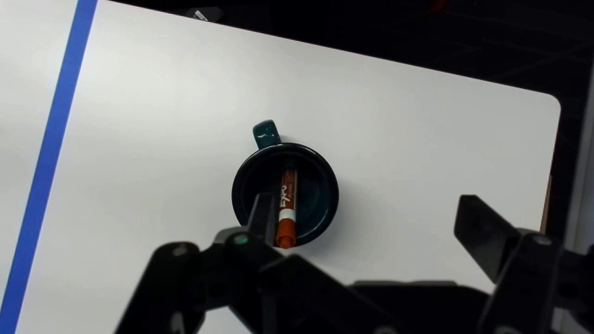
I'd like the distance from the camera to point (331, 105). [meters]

0.429 meters

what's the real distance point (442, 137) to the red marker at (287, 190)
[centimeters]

21.6 centimeters

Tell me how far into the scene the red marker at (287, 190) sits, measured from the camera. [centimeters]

35.9 centimeters

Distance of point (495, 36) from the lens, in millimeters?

1289 millimeters

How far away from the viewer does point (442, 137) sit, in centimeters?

43.0 centimeters

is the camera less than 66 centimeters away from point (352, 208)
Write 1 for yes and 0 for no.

1

